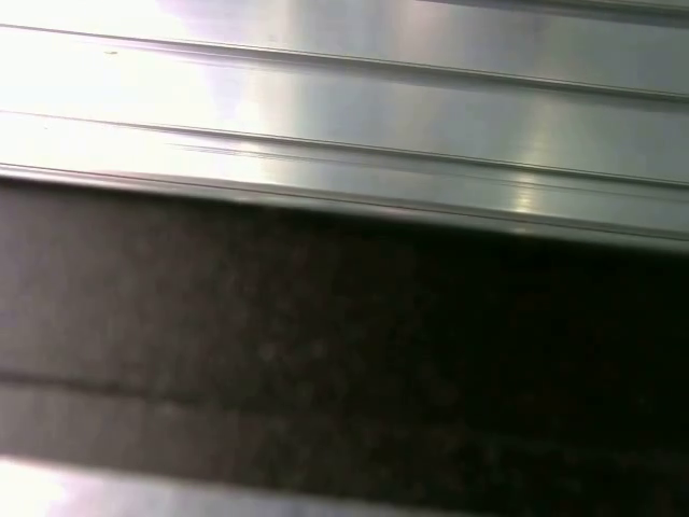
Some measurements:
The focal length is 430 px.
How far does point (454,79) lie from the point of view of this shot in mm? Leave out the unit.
192
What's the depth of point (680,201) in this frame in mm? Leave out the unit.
193
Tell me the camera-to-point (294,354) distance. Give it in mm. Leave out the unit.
167
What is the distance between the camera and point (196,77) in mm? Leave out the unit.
194
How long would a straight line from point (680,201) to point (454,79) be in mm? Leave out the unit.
118
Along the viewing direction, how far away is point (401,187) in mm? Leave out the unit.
195
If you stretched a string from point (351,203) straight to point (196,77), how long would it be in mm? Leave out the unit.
92
